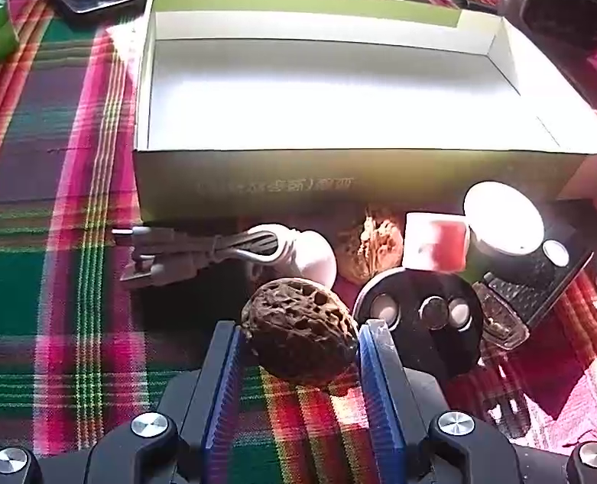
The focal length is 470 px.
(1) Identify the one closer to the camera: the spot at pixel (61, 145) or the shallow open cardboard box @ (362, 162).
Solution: the shallow open cardboard box @ (362, 162)
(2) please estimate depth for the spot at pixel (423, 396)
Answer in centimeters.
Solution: 8.9 centimeters
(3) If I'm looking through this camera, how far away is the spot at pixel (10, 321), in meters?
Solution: 0.143 meters
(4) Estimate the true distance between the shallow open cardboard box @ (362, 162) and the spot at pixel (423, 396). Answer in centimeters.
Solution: 10.2 centimeters
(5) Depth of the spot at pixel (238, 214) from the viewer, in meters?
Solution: 0.182 meters
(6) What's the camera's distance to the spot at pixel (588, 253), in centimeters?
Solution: 17.7 centimeters
